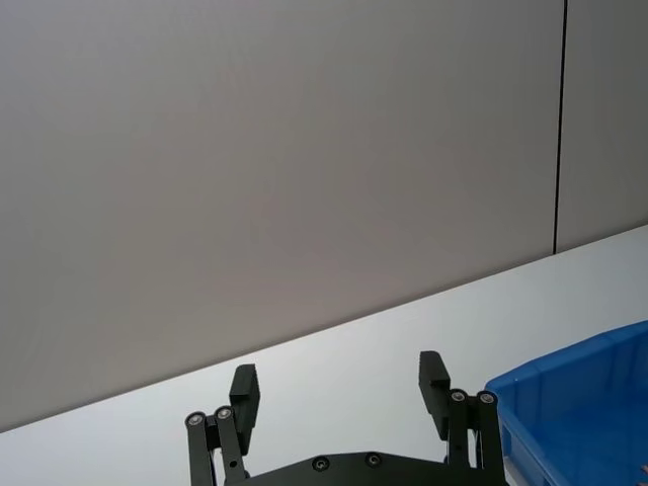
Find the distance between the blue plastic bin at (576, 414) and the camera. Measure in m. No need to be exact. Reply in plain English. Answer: The blue plastic bin at (576, 414) appears at a camera distance of 0.36 m.
